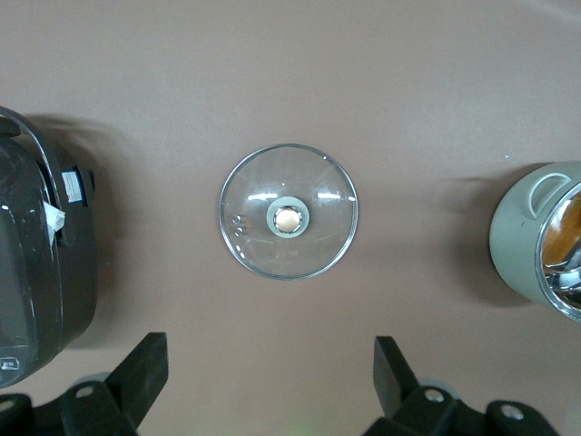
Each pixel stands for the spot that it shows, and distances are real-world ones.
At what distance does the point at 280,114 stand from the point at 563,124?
0.488 m

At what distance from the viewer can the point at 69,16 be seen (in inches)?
22.00

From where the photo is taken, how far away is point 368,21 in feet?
1.867

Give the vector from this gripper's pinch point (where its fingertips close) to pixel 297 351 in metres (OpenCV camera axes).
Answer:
(0.018, 0.182, 0.501)

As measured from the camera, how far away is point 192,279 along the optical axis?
0.637 m

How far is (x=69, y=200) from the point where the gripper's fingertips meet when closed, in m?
0.463

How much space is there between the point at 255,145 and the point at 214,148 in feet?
0.229

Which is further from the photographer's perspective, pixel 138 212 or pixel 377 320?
pixel 377 320

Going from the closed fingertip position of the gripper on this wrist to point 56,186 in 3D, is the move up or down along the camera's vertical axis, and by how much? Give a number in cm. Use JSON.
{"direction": "up", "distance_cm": 10.9}

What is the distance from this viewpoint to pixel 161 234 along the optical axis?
622 mm

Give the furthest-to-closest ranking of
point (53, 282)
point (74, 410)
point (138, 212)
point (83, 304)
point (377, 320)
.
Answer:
point (377, 320), point (138, 212), point (83, 304), point (53, 282), point (74, 410)

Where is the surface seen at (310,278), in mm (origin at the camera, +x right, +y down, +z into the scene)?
(32, 103, 642)

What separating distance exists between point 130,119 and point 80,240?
215 mm

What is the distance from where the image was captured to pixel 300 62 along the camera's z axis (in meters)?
0.578

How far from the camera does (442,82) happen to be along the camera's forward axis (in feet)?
1.927

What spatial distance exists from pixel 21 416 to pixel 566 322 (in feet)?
2.740

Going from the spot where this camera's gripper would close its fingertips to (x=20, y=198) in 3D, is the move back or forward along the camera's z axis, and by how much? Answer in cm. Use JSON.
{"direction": "forward", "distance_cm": 27.6}

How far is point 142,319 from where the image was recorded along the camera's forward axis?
0.648 meters

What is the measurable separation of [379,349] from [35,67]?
0.694 metres

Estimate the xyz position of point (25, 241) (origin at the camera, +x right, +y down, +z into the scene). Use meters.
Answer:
(-0.338, 0.024, 0.440)

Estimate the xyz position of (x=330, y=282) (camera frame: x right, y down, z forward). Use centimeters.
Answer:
(6.9, 11.0, 64.3)

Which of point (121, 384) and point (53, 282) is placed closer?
point (121, 384)

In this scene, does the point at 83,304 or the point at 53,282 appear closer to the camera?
the point at 53,282

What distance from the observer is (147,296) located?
2.105 feet

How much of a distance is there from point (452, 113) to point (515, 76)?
0.391 feet

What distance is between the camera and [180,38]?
567mm

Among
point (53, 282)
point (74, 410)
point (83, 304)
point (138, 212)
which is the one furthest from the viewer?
point (138, 212)
